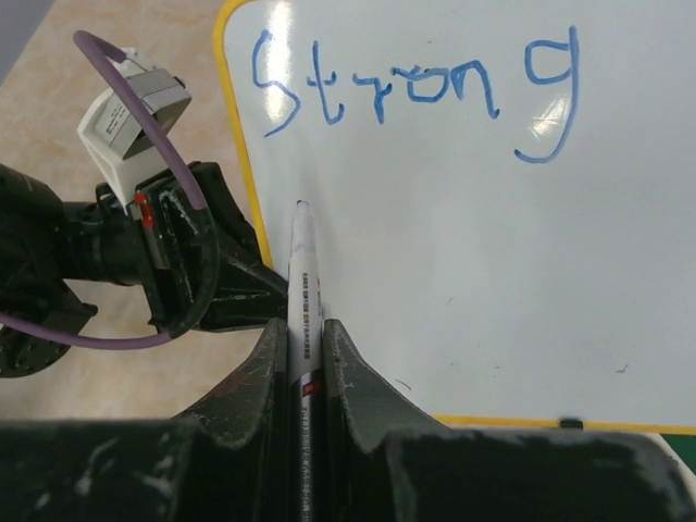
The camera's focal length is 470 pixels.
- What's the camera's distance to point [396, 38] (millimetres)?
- 210 millimetres
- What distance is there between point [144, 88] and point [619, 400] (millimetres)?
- 330 millimetres
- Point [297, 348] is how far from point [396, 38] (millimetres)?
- 158 millimetres
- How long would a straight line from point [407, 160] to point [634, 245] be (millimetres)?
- 120 millimetres
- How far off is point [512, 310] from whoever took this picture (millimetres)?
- 274 millimetres
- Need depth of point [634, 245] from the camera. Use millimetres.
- 238 millimetres
